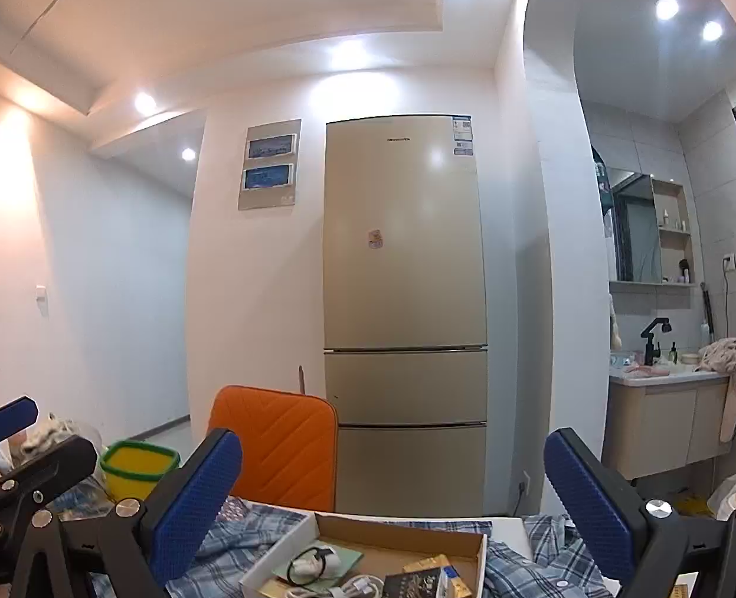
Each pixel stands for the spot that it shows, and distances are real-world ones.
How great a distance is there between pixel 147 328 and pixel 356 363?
8.624ft

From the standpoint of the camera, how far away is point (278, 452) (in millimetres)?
648

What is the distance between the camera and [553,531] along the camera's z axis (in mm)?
372

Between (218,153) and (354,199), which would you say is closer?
(354,199)

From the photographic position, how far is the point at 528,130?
4.140 feet

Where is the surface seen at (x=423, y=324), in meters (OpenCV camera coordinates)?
(0.171, 0.078, 1.109)

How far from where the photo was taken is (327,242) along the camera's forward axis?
46.24 inches

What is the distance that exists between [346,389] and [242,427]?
1.545 feet

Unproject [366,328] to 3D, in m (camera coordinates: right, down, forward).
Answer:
(-0.004, 0.092, 1.133)

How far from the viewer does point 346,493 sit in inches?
43.50

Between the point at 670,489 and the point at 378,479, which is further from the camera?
the point at 670,489

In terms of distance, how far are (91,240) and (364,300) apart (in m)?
2.509

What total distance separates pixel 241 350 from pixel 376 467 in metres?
0.963

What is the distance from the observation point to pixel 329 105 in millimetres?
1765

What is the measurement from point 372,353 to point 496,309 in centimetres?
74.2

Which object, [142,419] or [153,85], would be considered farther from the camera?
[142,419]

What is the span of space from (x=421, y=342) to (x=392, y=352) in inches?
3.76

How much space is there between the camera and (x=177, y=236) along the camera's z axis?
328.8 centimetres

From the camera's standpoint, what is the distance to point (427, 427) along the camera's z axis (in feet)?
3.547

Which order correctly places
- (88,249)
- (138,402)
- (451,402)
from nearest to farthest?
1. (451,402)
2. (88,249)
3. (138,402)

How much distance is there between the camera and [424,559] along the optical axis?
368mm

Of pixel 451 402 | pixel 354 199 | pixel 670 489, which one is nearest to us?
pixel 451 402

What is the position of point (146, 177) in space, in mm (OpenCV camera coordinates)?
(-2082, -1158, 2808)
